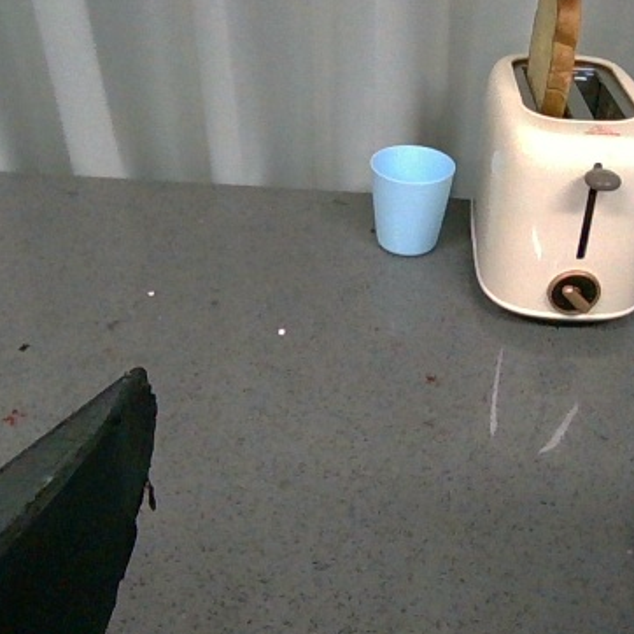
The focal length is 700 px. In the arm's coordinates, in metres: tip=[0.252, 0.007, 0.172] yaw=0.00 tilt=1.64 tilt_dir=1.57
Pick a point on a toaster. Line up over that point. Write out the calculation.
Toaster: pixel (566, 195)
Where the gripper would land: below the picture
Offset right in the picture ~ 0.135 m
Offset up in the picture ~ 0.390 m
Picture right, in the arm's axes = (cos(yaw), sin(yaw)) = (cos(0.00), sin(0.00)) = (1.000, 0.000)
Picture up, in the arm's axes = (-sin(yaw), cos(yaw)) = (0.000, 1.000)
Move = offset right * picture right + offset up * picture up = 0.135 * (1.000, 0.000) + 0.390 * (0.000, 1.000) = (0.135, 0.390) m
Goal = tip + move = (0.252, 0.007) + (0.135, 0.390) = (0.387, 0.397) m
Length of the move = sqrt(0.135**2 + 0.390**2) = 0.413 m
Already lined up (within 0.02 m)? 0.413 >= 0.02, so no
